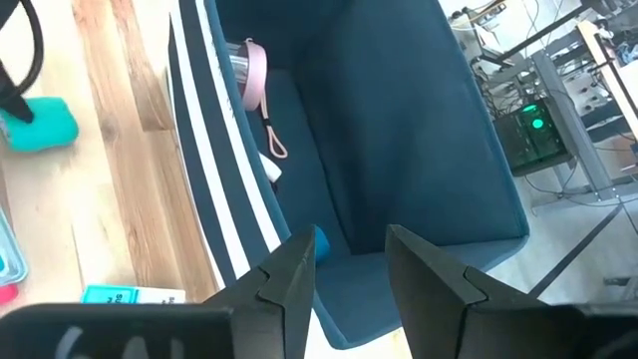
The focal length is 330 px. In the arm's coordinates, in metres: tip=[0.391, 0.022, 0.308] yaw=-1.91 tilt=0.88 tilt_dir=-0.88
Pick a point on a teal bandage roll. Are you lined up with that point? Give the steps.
Teal bandage roll: pixel (52, 131)
Going straight down, the gripper lands at: (176, 283)
Gap right in the picture ≈ -0.144 m
Gap up in the picture ≈ 0.137 m
Picture right, in the arm's axes = (cos(yaw), sin(yaw)) = (cos(-1.91), sin(-1.91)) = (-0.333, -0.943)
Picture up, in the arm's axes = (-sin(yaw), cos(yaw)) = (0.943, -0.333)
Move = gap right × picture right + gap up × picture up = -0.144 × (-0.333, -0.943) + 0.137 × (0.943, -0.333) = (0.177, 0.090) m
Goal = tip + move = (0.391, 0.022) + (0.177, 0.090) = (0.568, 0.112) m
Length of the move = √(0.177² + 0.090²) = 0.199 m
Lined up (within 0.02 m)? 0.199 ≥ 0.02, so no
